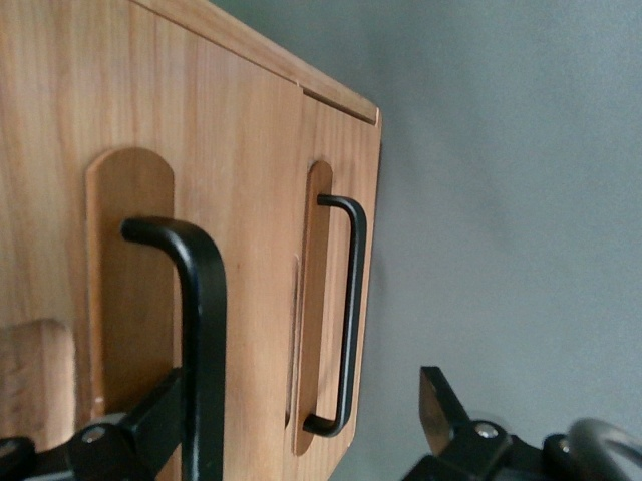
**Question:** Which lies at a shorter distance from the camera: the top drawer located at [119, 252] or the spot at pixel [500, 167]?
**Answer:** top drawer located at [119, 252]

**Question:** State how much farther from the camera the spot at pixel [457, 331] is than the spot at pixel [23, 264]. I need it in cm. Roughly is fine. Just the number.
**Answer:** 25

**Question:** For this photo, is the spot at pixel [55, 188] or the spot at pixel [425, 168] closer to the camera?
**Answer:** spot at pixel [55, 188]

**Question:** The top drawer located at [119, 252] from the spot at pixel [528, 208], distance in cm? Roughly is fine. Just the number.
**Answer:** 31

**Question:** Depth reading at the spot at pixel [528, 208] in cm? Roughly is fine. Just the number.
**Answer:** 32

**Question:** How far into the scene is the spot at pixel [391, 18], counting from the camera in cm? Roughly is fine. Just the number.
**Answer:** 35

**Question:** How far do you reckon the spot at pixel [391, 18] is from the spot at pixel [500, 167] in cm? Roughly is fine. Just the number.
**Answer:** 17

